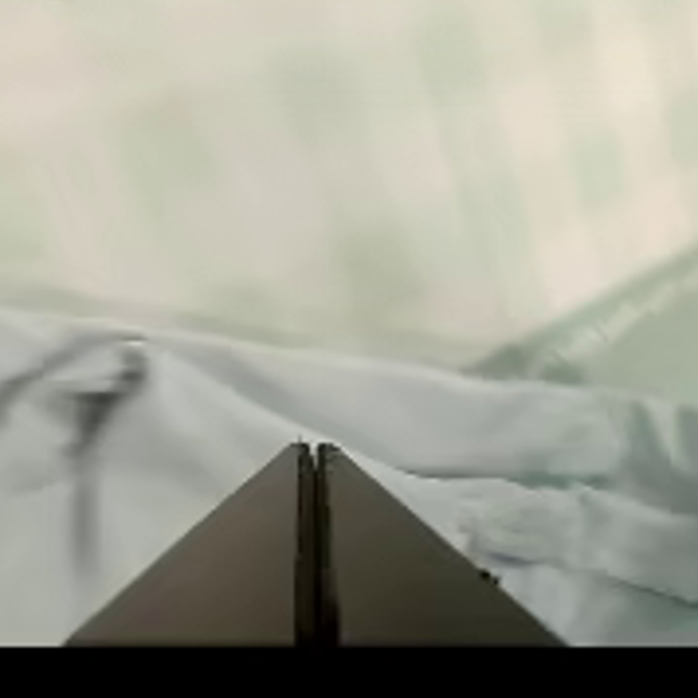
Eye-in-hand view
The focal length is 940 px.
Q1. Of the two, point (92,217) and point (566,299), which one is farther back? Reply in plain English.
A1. Point (566,299).

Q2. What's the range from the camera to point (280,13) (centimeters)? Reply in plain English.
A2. Its depth is about 40.7 cm.

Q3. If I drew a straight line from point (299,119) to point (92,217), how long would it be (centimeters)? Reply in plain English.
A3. Estimated: 10.6 cm.

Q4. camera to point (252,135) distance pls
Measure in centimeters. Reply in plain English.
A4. I'd estimate 40.9 cm.

